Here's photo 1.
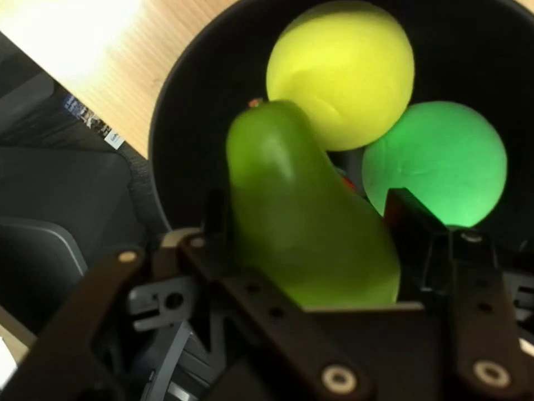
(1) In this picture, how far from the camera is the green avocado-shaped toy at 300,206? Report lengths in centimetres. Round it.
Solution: 14 cm
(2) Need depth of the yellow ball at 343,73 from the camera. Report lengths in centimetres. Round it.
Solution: 15 cm
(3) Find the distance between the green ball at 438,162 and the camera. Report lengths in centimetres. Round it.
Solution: 17 cm
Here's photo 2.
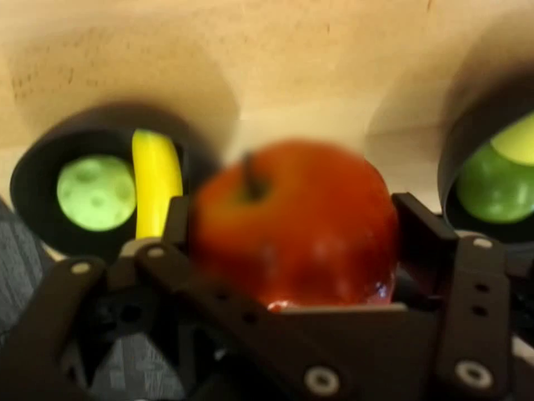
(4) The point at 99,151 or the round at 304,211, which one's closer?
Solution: The round at 304,211
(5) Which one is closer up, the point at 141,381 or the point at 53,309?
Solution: The point at 53,309
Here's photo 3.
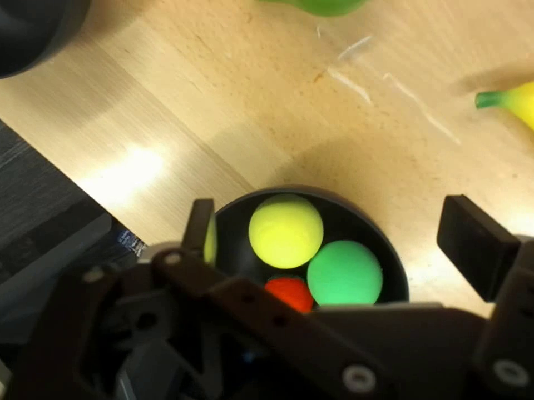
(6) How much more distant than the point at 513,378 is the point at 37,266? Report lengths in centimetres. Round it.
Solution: 100 cm
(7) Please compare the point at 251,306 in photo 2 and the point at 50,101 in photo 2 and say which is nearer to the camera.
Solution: The point at 251,306 in photo 2
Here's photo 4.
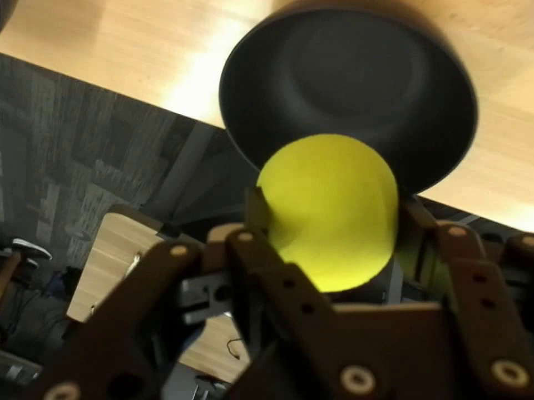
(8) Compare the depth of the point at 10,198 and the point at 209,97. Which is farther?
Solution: The point at 10,198
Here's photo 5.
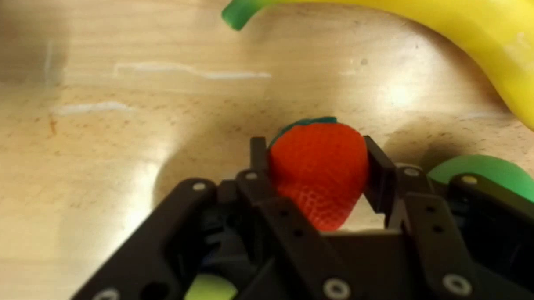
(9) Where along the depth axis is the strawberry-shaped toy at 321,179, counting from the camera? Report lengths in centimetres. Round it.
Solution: 14 cm
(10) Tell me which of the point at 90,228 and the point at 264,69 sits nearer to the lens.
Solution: The point at 264,69
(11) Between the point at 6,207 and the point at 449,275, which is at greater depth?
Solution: The point at 6,207
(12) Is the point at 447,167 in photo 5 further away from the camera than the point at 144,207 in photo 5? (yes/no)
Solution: No
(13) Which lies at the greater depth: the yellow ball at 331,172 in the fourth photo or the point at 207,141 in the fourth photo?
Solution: The point at 207,141 in the fourth photo
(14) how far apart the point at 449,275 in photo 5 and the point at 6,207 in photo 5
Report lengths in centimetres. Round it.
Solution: 24 cm
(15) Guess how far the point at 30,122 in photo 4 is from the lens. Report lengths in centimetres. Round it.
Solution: 196 cm
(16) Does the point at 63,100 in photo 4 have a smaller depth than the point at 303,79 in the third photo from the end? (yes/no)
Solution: No
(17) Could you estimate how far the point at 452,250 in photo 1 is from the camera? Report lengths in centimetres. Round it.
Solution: 12 cm
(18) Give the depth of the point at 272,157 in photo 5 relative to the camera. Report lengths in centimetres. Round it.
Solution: 15 cm
